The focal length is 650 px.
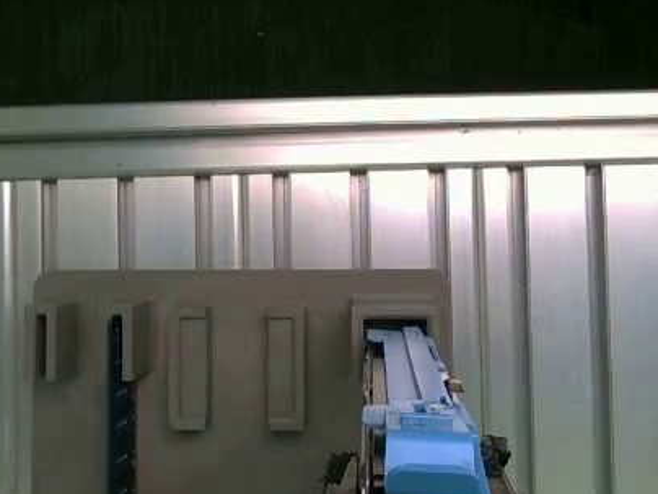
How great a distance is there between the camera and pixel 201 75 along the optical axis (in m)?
1.118

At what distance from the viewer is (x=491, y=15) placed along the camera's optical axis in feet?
3.553

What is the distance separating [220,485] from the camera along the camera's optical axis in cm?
32.4

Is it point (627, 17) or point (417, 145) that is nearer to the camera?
point (417, 145)

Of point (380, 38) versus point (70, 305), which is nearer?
point (70, 305)

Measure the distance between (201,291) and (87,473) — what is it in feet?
0.348

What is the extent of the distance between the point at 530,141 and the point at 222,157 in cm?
15.6

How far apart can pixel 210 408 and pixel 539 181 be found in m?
0.198

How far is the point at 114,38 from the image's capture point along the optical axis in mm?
1128

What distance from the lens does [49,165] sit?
0.336 m

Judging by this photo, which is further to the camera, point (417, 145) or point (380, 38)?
point (380, 38)

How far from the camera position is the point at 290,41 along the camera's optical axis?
110.6cm

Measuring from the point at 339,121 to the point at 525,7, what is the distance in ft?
2.948

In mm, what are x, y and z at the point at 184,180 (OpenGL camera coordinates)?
(-73, 34, -332)

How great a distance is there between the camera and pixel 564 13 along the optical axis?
3.529ft

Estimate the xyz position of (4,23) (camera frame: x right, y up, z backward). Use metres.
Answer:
(-0.569, 0.392, -1.142)

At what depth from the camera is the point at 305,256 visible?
0.328m

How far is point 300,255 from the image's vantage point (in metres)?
0.328

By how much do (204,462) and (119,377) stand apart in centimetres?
6.0

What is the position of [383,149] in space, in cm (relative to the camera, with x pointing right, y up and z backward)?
(2.8, 5.0, -32.4)

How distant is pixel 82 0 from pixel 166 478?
1.033m
